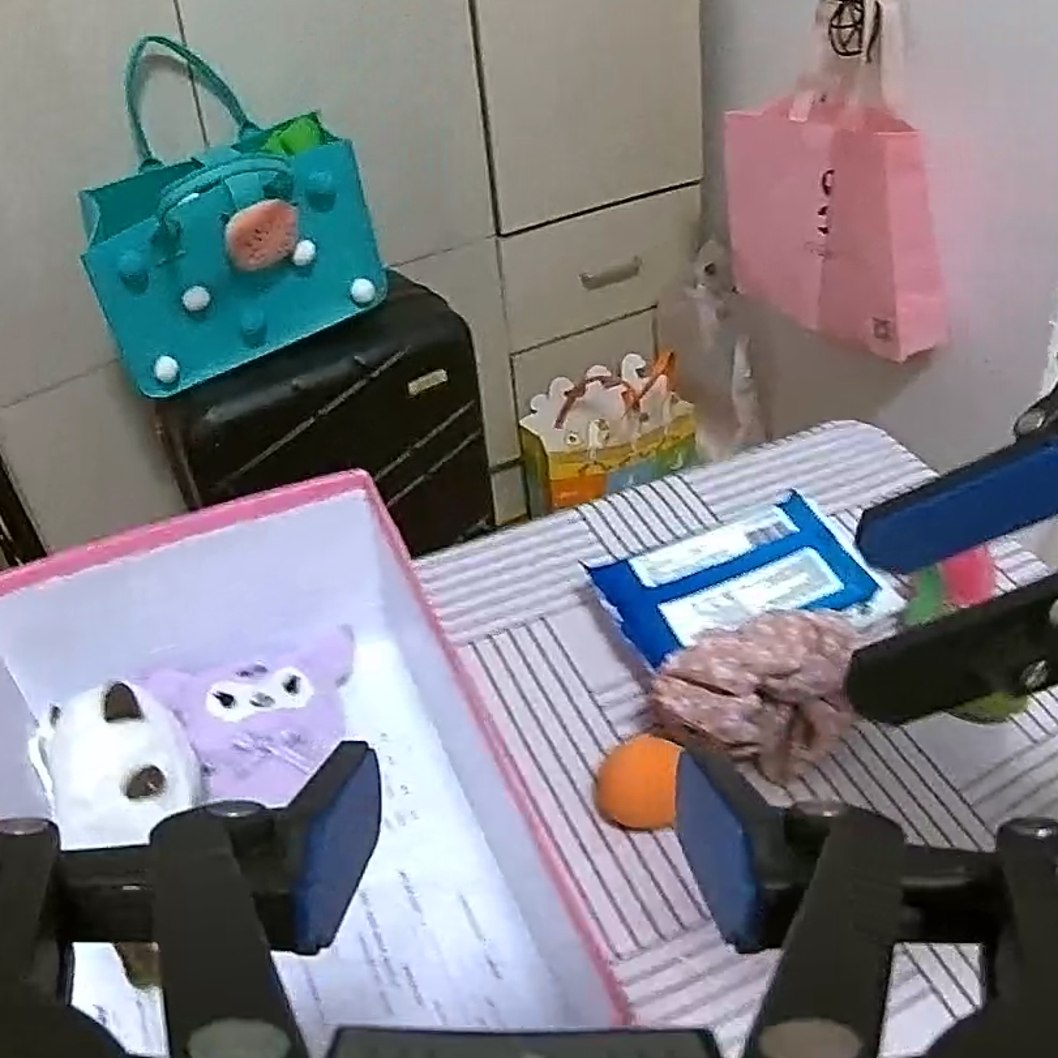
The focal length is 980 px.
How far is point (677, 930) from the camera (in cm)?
38.3
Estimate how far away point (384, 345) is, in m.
1.062
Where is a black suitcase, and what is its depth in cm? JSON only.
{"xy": [337, 411], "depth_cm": 105.3}
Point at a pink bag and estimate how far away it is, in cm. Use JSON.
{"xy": [832, 215], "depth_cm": 106.7}
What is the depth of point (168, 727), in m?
0.413
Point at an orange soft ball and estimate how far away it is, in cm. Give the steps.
Position in the image: (637, 783)
Opposite edges: (631, 831), (641, 733)
Apparent size = √((641 − 631)² + (831 − 733)²) = 99 px
Actual size ≈ 4.3 cm
Distance = focal length × actual size ÷ apparent size = 980 × 4.3 ÷ 99 = 42.6 cm
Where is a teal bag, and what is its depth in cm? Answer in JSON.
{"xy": [226, 228], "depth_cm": 92.4}
